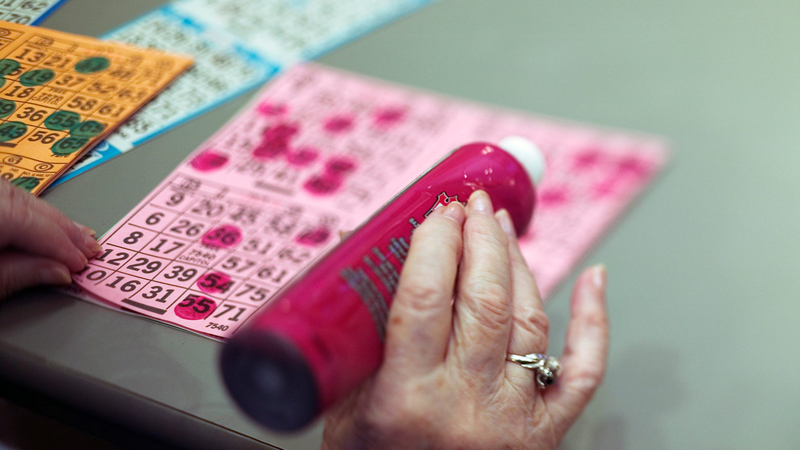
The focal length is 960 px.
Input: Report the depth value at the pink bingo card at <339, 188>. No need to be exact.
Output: 46 cm
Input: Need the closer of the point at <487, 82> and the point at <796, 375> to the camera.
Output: the point at <796, 375>
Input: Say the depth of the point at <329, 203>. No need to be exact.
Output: 45 cm
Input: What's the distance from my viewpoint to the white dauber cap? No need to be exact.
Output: 40 cm
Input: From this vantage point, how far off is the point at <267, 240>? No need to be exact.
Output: 42 cm
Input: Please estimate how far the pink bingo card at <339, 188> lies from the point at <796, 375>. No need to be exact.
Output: 23 cm
